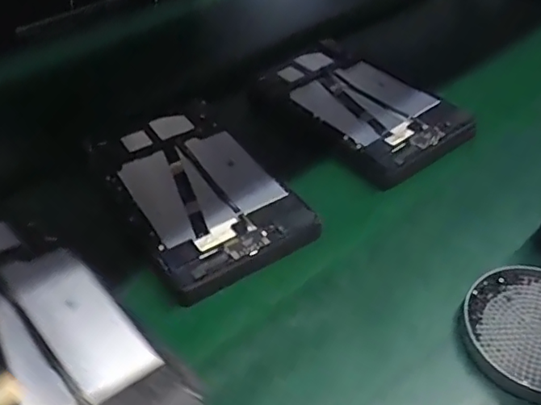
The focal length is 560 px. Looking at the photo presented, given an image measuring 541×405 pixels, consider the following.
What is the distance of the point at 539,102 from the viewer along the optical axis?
34.62 inches

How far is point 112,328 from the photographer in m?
0.400

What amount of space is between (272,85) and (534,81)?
0.407 metres

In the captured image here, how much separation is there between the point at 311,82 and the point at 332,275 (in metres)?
0.308

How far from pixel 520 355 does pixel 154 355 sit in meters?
0.279

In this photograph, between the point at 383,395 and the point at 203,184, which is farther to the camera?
the point at 203,184

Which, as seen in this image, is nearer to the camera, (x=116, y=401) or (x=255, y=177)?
(x=116, y=401)

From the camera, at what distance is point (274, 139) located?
656 millimetres

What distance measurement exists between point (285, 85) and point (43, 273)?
41.0 cm

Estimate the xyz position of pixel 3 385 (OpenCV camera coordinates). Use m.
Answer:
(-0.168, 0.115, 0.351)

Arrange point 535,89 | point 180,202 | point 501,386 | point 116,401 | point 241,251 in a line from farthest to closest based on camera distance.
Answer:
point 535,89 > point 180,202 > point 241,251 > point 501,386 > point 116,401

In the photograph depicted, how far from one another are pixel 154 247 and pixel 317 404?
0.205 metres

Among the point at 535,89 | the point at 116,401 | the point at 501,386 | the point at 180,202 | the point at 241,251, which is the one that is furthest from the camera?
the point at 535,89

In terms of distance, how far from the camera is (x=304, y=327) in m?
0.468

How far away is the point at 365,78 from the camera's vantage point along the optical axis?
28.05 inches

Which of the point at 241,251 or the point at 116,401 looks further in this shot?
the point at 241,251

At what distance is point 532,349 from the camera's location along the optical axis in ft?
1.433

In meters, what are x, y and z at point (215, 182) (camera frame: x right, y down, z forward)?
(-0.057, -0.021, 0.578)

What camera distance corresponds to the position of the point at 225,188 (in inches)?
22.46

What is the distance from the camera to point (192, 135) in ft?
2.089

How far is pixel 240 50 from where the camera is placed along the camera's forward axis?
123.3cm

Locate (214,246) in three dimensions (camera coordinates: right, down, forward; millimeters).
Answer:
(-51, 40, 508)

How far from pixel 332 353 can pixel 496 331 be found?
0.433ft
